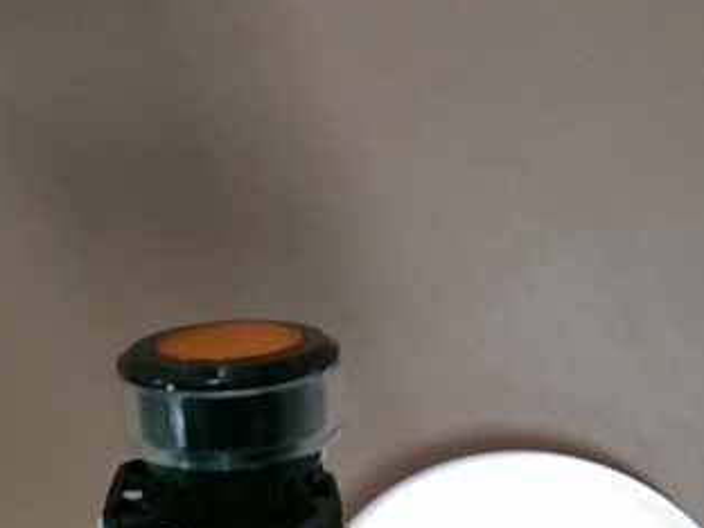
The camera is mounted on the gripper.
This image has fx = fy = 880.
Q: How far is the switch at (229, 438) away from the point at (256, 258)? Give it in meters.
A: approximately 0.248 m
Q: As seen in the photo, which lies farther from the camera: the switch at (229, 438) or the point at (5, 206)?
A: the point at (5, 206)
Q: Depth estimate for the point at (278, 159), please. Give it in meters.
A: approximately 0.365 m
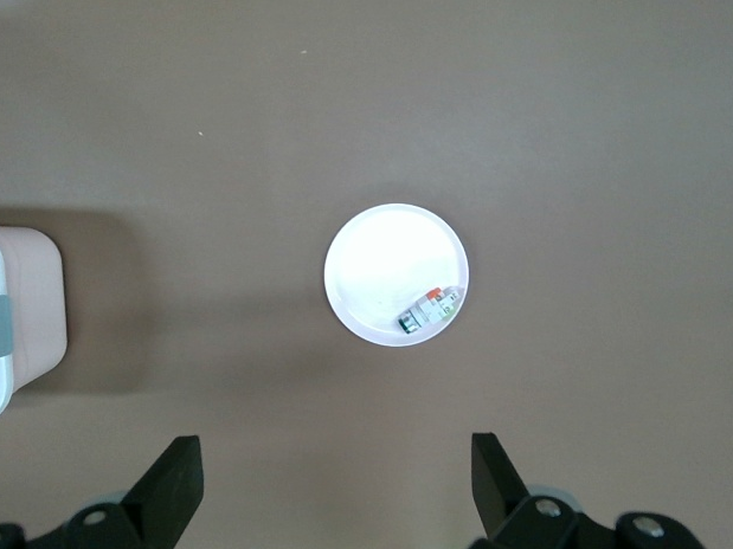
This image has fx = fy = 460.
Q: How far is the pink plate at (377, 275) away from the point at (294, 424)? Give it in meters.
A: approximately 0.239 m
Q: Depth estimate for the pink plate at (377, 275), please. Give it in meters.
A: approximately 0.604 m
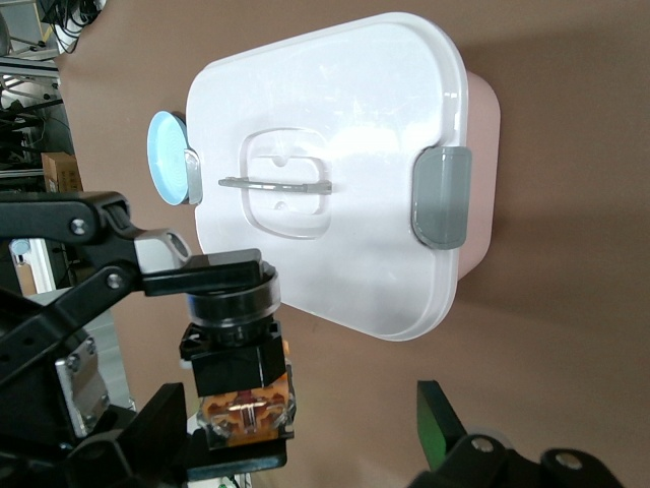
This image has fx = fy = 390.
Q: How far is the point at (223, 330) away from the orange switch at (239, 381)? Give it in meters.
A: approximately 0.020 m
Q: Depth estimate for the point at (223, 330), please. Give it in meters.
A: approximately 0.129 m
